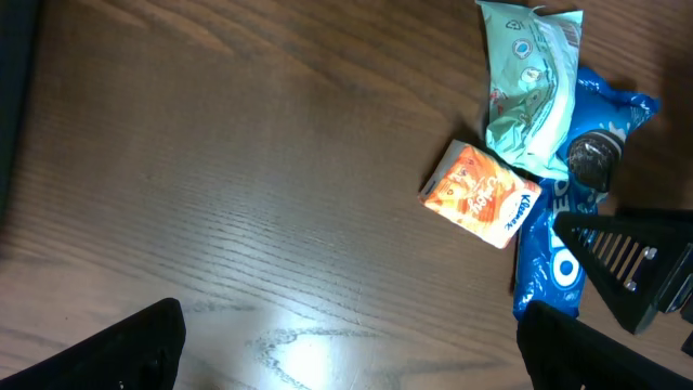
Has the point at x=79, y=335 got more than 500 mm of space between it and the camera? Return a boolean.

False

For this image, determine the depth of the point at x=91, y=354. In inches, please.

2.6

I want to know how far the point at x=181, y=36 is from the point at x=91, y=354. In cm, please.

23.7

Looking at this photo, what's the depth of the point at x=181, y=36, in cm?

24.4

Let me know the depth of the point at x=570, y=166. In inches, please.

9.9

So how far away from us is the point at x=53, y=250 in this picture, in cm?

26.2

